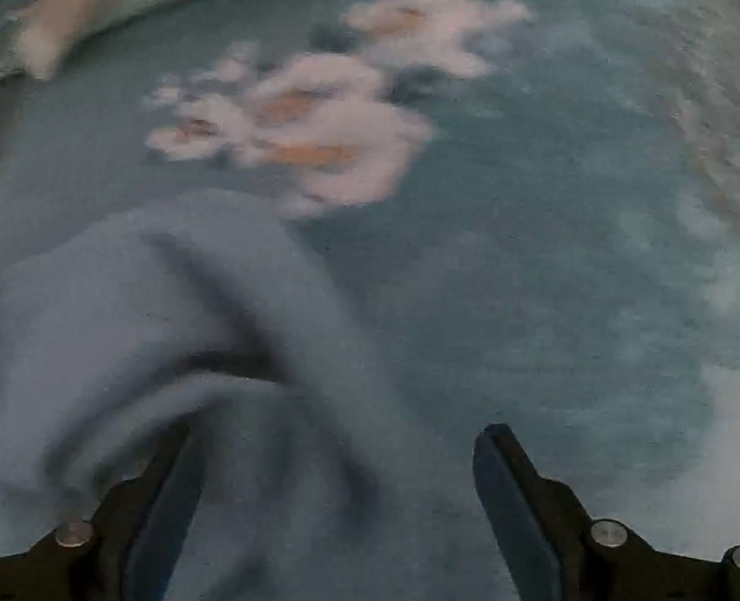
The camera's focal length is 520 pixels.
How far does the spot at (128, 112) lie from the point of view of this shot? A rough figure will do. 298 millimeters.
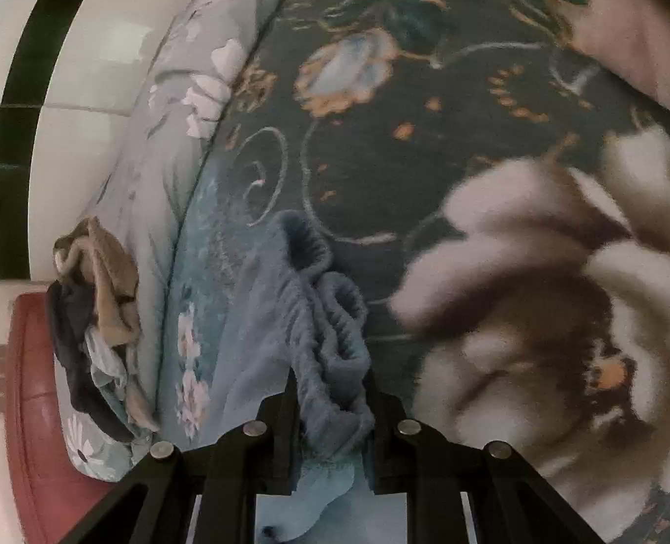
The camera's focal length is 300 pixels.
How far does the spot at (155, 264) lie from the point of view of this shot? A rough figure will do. 338 millimeters.
